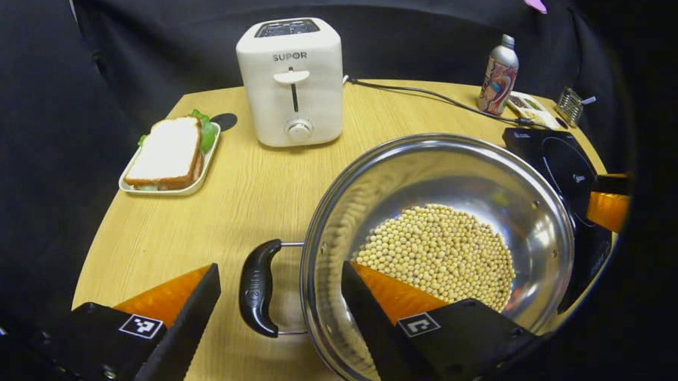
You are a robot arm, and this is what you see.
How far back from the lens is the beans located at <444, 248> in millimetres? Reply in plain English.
Estimated at 233 millimeters.
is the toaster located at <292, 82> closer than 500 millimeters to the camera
yep
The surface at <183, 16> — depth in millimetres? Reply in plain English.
The camera is 303 millimeters from the surface at <183, 16>.
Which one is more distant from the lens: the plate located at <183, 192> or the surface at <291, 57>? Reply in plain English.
Farther: the plate located at <183, 192>
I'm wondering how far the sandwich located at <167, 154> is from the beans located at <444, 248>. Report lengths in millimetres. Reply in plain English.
351 millimeters or so.
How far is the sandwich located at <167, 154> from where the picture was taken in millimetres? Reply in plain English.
Roughly 244 millimeters from the viewpoint.
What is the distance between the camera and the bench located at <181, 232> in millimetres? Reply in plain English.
219 millimeters, roughly.
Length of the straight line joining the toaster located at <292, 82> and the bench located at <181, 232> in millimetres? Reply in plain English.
I'd say 222 millimeters.
